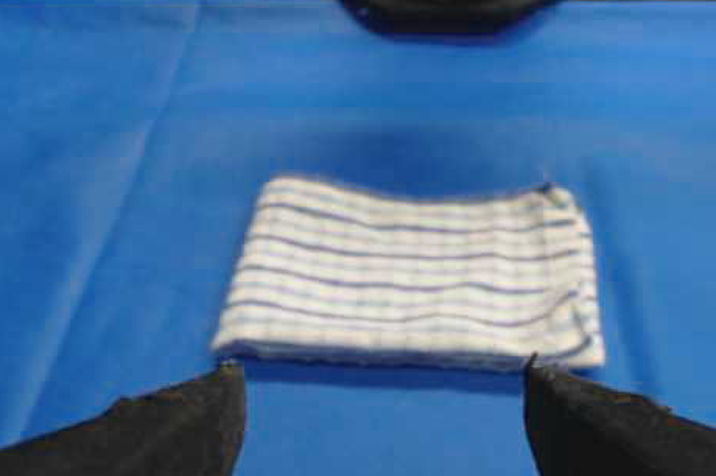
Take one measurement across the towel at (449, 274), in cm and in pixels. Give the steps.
Real size ≈ 18.3 cm
Edge pixels: (237, 266), (595, 281)
Apparent size = √((595 − 237)² + (281 − 266)²) = 358 px
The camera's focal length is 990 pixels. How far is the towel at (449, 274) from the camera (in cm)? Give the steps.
Depth = focal length × real size / apparent size = 990 × 18.3 / 358 = 50.6 cm
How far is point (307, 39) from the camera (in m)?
0.74
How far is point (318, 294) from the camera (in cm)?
49.8
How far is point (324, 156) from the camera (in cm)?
62.1
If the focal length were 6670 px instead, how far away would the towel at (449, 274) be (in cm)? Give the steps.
Depth = focal length × real size / apparent size = 6670 × 18.3 / 358 = 341.0 cm
